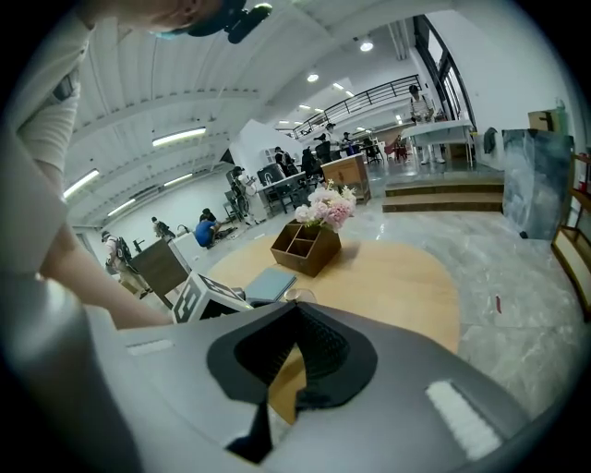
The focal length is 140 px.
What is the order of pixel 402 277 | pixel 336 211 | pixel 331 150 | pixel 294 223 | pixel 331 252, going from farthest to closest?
pixel 331 150
pixel 294 223
pixel 331 252
pixel 336 211
pixel 402 277

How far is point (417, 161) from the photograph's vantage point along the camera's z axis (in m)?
2.349

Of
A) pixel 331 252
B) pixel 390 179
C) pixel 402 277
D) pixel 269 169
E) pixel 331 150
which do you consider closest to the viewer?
pixel 402 277

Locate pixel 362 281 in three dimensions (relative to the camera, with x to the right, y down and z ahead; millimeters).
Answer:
(165, 120, 324)

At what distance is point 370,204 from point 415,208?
2.531 ft

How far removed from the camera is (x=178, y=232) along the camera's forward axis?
487.5cm

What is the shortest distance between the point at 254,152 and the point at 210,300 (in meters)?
5.549

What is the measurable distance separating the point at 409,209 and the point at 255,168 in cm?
478.6

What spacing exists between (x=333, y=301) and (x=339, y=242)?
0.231 metres

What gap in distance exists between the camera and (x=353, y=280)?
13.38 inches

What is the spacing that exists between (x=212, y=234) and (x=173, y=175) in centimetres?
368.9

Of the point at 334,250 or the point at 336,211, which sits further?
the point at 334,250

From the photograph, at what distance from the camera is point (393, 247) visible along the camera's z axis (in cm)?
37.3

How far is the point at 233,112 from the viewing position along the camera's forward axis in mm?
2775

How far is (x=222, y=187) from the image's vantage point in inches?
224.16

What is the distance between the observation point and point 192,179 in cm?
496.3

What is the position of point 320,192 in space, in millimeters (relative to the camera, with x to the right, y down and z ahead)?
(73, -125, 413)

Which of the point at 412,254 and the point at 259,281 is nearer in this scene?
the point at 412,254

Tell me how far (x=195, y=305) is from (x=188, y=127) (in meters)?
4.597

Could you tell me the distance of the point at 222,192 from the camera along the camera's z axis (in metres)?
5.715

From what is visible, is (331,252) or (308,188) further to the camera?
(308,188)

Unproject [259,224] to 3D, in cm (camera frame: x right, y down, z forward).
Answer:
(-100.0, -26.1, 368.6)

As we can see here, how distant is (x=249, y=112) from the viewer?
2933 mm
